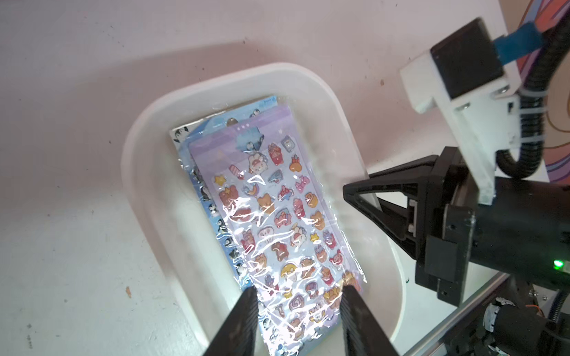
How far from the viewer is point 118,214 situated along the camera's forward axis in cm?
21.3

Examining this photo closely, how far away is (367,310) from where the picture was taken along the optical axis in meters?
0.079

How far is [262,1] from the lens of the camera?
25.8 cm

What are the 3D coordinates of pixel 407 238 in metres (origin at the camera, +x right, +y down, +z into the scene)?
(0.095, 0.043, 0.175)

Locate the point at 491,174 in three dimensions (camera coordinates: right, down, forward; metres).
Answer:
(0.123, -0.002, 0.130)

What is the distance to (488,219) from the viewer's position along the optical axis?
0.135m

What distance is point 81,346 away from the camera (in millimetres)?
203

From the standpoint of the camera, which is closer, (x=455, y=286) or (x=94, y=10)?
(x=455, y=286)

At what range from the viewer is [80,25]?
0.688ft

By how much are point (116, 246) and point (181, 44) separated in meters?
0.187

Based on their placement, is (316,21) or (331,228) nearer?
(331,228)

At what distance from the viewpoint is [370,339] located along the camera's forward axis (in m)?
0.067

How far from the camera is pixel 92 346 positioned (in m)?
0.205

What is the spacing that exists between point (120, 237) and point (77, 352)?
8.9 cm

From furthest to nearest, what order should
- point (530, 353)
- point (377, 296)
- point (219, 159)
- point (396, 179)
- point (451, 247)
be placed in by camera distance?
point (530, 353) → point (377, 296) → point (219, 159) → point (396, 179) → point (451, 247)

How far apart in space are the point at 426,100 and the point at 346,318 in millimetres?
125

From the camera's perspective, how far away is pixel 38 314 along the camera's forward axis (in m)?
0.197

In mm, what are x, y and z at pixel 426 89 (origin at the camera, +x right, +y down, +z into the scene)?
(87, -51, 136)

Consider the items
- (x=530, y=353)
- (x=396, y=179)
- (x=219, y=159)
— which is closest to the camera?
(x=396, y=179)

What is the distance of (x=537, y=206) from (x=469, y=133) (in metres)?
0.054

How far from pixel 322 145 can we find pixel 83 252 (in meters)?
0.231

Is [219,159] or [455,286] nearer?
[455,286]
